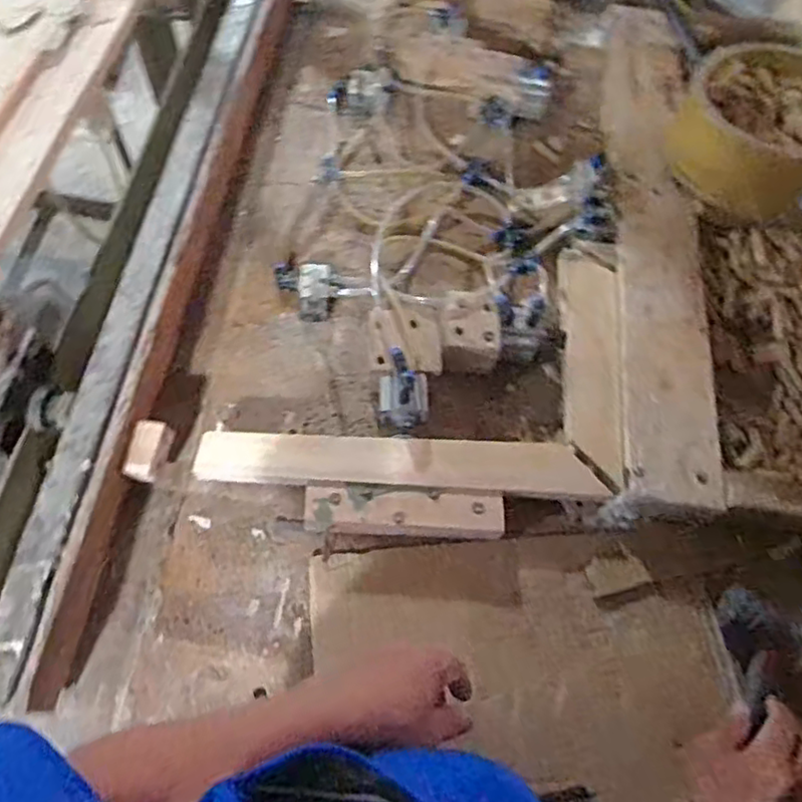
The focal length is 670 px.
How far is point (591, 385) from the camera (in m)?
0.79
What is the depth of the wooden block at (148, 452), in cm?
74.5
